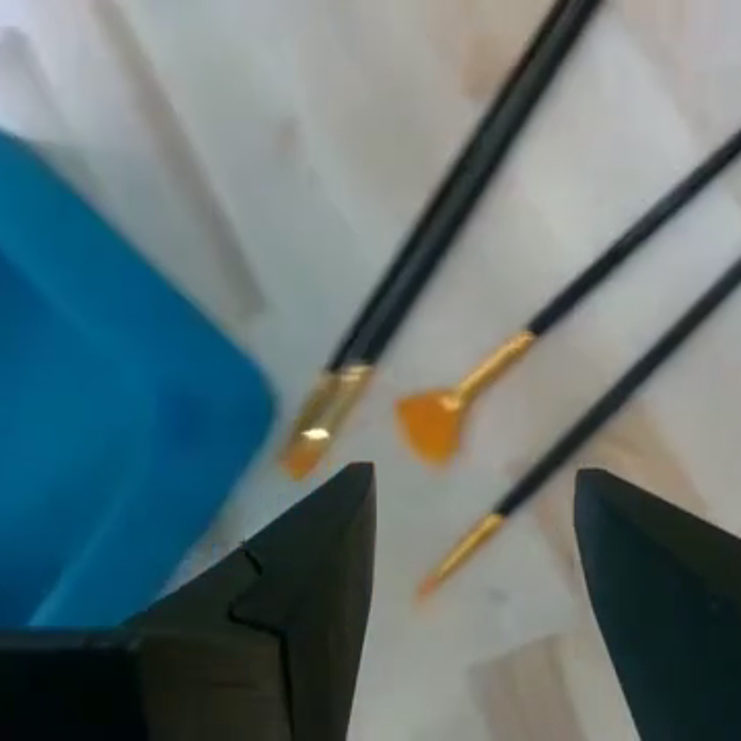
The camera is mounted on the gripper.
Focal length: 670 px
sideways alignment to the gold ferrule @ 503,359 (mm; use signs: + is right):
14
